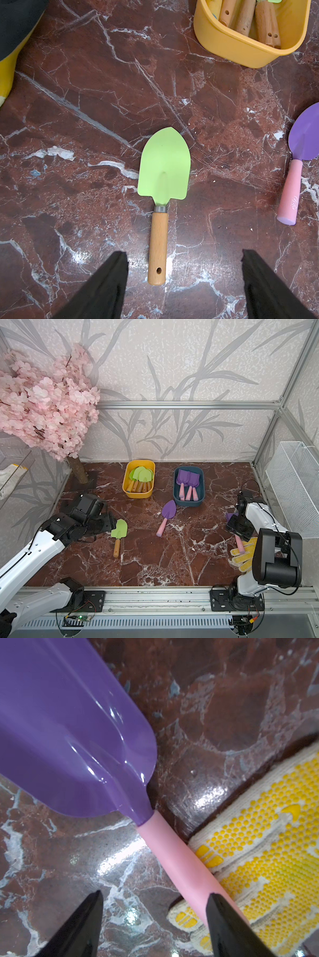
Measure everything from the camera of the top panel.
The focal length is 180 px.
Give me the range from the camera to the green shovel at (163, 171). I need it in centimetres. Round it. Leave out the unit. 26
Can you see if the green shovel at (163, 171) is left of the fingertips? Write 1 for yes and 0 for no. 1
